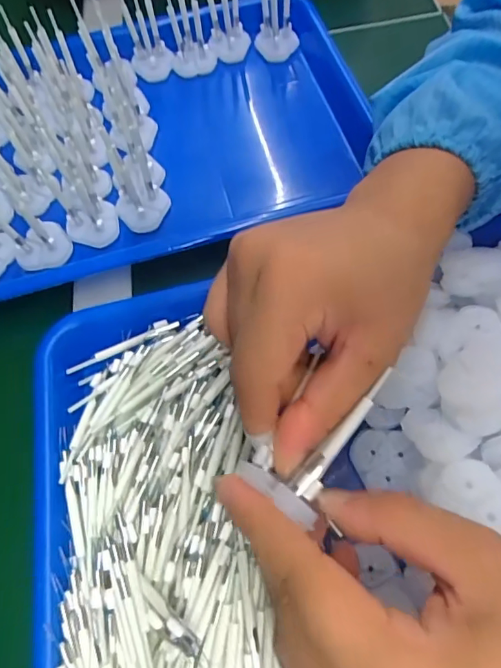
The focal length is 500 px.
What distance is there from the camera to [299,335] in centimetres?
19.5

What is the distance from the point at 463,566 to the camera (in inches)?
6.94

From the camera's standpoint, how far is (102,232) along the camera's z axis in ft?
1.15

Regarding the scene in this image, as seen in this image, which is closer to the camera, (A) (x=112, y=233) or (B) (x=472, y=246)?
(B) (x=472, y=246)

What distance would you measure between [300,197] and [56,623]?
11.26 inches

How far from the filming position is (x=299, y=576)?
17.0cm

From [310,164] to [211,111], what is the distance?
10.5 cm

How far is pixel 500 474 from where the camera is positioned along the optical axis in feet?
0.81

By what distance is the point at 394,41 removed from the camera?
0.51 m

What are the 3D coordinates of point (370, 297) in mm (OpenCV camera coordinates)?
(50, -16, 209)

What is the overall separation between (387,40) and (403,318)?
42.4 cm

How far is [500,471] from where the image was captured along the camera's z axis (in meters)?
0.25

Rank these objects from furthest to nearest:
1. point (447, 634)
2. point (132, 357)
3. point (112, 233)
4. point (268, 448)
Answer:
point (112, 233) → point (132, 357) → point (268, 448) → point (447, 634)

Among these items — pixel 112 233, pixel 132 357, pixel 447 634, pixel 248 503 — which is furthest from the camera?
pixel 112 233

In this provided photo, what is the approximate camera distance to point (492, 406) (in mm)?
246

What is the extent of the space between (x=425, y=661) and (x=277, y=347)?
0.343ft

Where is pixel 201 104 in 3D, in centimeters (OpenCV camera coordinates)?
(-4.2, -19.7, 41.4)

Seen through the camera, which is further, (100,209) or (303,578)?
(100,209)

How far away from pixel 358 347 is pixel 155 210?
8.09 inches

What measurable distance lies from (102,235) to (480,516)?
0.28 m

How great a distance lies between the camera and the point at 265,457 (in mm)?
214

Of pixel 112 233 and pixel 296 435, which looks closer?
pixel 296 435

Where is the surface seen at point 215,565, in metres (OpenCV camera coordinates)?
(-0.016, 0.106, 0.247)
